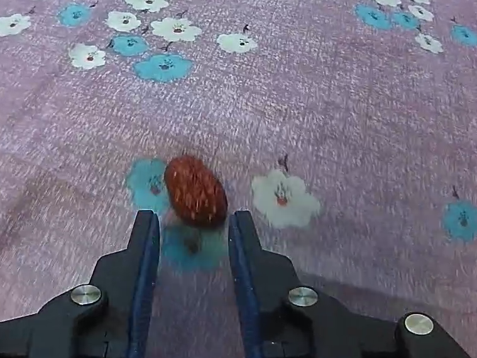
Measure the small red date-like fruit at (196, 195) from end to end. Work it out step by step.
Physical span: about 2.9 cm
Endpoints: (186, 154), (205, 229)
Span in the image = sqrt((205 - 186)^2 + (229 - 154)^2) = 77 px
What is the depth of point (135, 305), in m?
0.078
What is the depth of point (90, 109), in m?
0.172
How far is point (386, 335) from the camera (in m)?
0.065
